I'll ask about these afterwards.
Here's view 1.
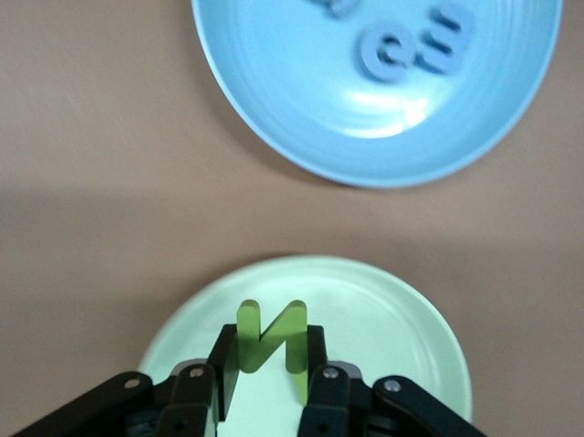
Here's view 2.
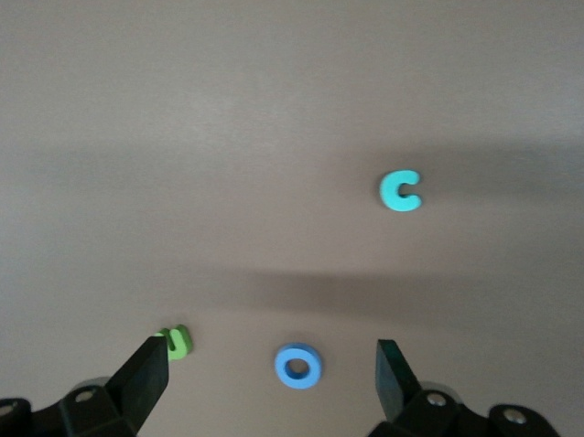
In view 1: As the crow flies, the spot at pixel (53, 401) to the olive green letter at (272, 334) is 6.3 in.
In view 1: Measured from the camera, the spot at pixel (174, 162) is 8.2 in away.
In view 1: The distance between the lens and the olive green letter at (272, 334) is 6.0 in.
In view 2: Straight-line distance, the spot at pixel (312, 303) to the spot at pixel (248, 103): 5.5 in.
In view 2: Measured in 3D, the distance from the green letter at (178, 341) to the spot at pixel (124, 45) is 8.3 in.
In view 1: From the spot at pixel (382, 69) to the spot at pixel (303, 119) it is 2.2 in.
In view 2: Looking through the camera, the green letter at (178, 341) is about 10.4 in away.
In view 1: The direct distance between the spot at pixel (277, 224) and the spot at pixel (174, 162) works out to 2.8 in.
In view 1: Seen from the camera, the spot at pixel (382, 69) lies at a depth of 8.3 in.
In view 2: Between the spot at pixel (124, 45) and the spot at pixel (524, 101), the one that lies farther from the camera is the spot at pixel (124, 45).
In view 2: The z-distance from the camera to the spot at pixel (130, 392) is 4.6 in.
